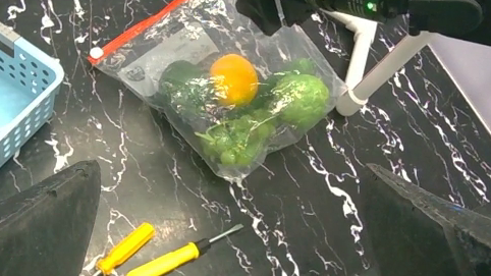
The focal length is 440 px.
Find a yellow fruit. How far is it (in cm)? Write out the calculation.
Position in the image: (231, 69)
Opposite edges: (212, 79), (257, 79)
Size in pixels = 257 - 212 = 45 px
True size: about 5.7 cm
Depth = focal length * true size / size in pixels = 440 * 5.7 / 45 = 55.7 cm
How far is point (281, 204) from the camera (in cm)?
57.0
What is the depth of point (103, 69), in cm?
56.5
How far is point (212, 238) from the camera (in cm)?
50.6
